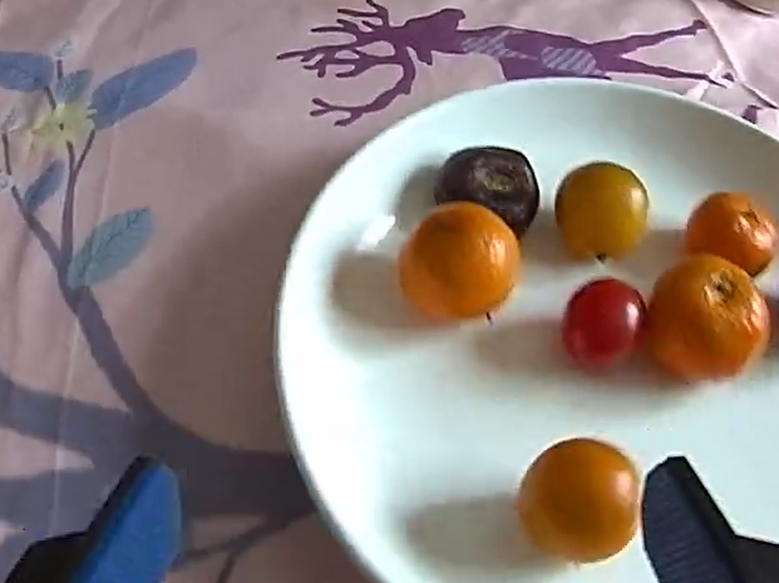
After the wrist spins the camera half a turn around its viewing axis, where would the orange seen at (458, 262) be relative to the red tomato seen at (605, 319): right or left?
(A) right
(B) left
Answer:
(A)
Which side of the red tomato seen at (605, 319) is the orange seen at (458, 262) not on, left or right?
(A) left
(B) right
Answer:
(B)
